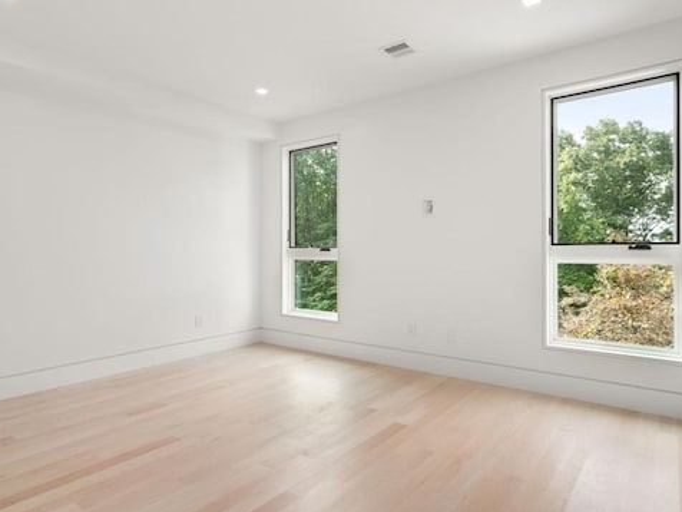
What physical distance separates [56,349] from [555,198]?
15.2 feet

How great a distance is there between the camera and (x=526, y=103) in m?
3.90

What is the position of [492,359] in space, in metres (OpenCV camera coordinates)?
(1.36, 0.93, 4.09)

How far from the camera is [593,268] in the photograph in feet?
12.1

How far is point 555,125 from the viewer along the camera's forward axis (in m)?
3.87

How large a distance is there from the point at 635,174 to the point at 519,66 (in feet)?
4.36

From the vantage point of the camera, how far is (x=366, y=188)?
504 cm

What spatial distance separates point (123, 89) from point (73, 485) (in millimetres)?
3298

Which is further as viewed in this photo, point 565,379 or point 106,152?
point 106,152

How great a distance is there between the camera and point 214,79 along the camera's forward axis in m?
4.32

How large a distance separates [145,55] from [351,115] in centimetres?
223

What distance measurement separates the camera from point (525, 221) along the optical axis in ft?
12.8

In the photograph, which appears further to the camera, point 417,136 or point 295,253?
point 295,253

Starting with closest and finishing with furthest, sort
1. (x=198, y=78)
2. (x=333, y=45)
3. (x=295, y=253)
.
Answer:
1. (x=333, y=45)
2. (x=198, y=78)
3. (x=295, y=253)

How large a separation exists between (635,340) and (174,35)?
425 cm

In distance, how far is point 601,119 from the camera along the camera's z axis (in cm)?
367

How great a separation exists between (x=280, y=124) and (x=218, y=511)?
471 cm

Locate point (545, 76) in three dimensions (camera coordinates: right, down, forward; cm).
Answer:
(173, -152, 381)

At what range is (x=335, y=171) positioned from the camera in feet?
17.7

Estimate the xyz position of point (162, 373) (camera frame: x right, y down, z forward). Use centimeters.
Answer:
(-178, 117, 457)

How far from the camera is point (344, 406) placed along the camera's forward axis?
11.7 feet

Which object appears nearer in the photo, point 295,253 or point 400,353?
point 400,353

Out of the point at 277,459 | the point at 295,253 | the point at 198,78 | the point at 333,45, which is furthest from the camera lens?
the point at 295,253
